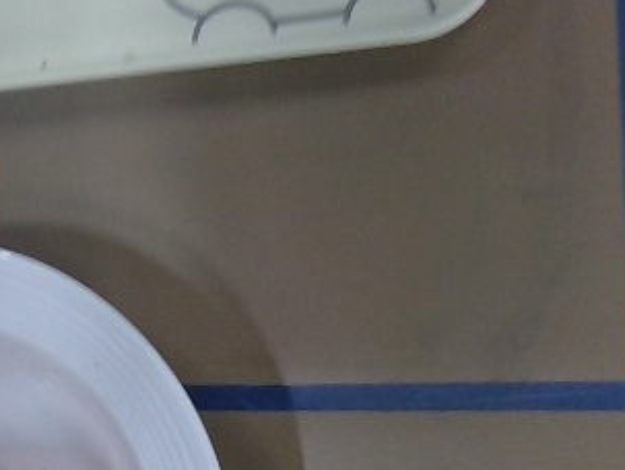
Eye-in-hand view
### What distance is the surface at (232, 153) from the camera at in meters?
About 0.351 metres

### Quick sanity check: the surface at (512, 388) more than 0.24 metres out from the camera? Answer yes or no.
Yes

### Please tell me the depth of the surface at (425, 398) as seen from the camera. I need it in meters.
About 0.333 metres

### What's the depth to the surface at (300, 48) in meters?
About 0.334 metres

